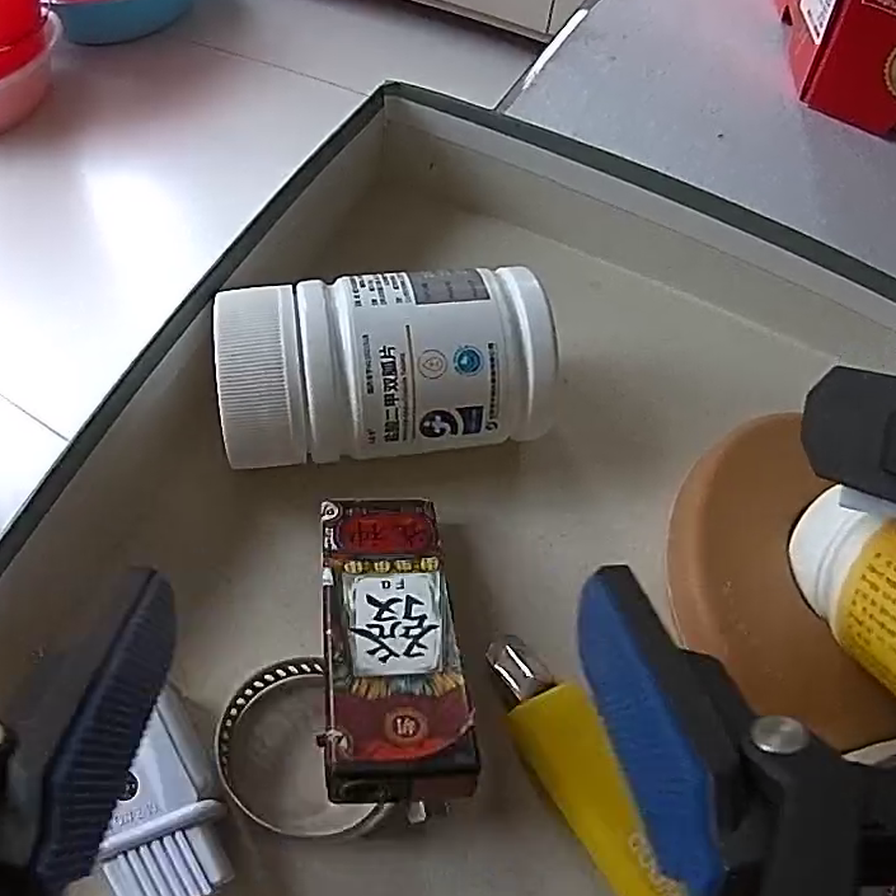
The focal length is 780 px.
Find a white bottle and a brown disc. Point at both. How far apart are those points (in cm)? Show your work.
White bottle: at (362, 361), depth ≈ 14.9 cm
Brown disc: at (736, 603), depth ≈ 14.2 cm
Gap across the image ≈ 9.0 cm
Depth gap = 14.9 - 14.2 = 0.7 cm
Total distance = √(gap across the image² + depth gap²) = √(9.0² + 0.7²) = 9.0 cm
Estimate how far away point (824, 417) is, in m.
0.115
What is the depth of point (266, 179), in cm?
105.6
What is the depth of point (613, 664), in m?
0.096
